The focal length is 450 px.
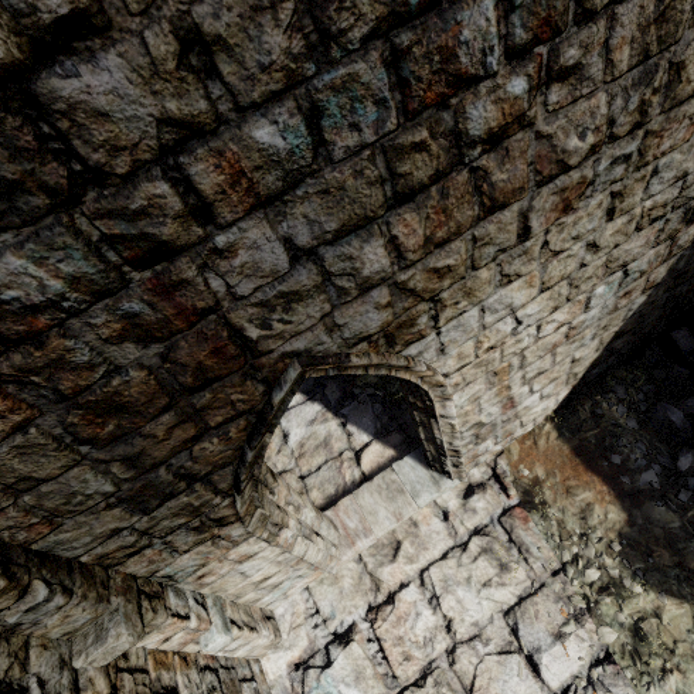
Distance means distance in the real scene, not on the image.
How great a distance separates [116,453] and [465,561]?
15.4 ft

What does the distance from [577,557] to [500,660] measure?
144 cm

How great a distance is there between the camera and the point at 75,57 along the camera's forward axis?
1.36m

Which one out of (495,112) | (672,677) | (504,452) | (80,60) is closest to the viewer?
(80,60)

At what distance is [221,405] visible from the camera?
282 cm

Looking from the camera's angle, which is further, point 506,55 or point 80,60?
point 506,55

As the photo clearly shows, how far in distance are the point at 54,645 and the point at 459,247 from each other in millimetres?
3701

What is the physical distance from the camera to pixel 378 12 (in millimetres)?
1637

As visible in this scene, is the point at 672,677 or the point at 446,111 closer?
the point at 446,111

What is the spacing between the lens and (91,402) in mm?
2359

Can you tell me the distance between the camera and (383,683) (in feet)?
18.1

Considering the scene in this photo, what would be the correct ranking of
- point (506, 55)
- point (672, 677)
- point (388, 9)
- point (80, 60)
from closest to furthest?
point (80, 60), point (388, 9), point (506, 55), point (672, 677)

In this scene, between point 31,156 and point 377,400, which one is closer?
point 31,156

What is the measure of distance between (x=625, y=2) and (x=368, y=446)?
235 inches

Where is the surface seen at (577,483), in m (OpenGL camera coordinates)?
(2.96, -1.71, -5.91)

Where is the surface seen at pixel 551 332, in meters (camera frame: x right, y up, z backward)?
(2.04, 0.17, -4.45)

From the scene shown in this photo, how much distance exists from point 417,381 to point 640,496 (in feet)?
12.4

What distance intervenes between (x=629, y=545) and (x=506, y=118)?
17.5 ft

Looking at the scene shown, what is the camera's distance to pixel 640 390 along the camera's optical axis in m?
6.14

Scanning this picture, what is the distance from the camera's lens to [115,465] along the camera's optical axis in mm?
2762

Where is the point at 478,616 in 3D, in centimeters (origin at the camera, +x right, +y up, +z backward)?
(154, -311, -558)

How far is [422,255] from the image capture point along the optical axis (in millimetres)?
2677

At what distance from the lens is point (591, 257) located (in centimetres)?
372
